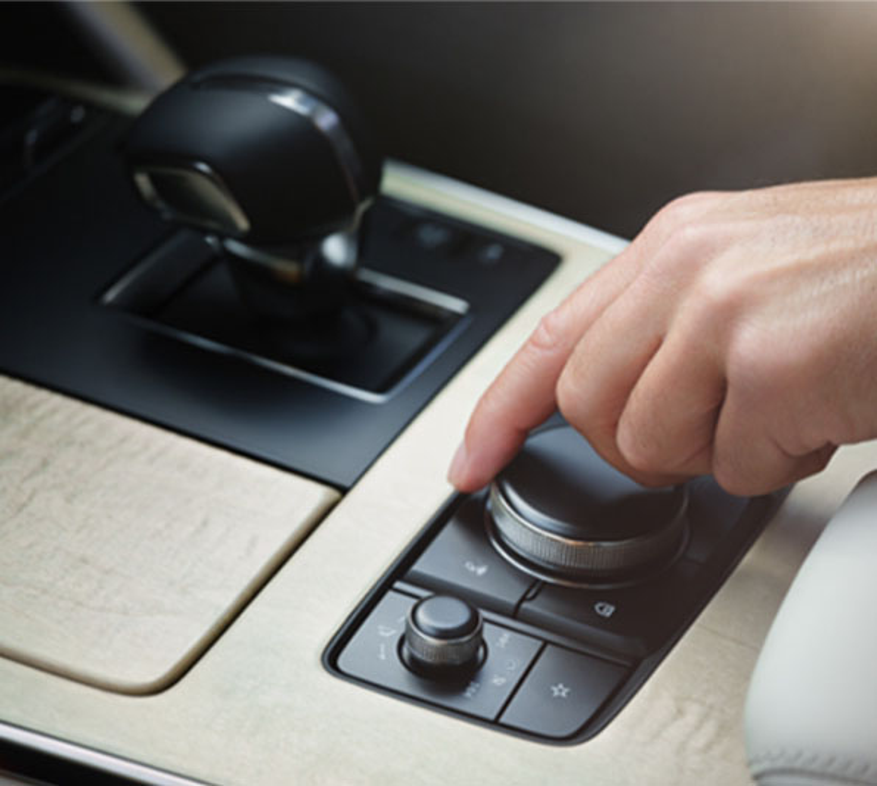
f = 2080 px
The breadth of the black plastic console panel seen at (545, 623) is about 79 mm.
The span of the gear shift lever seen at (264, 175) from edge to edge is 68 mm.
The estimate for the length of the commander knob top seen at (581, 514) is 61 mm.
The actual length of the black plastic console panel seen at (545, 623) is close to 146 mm.
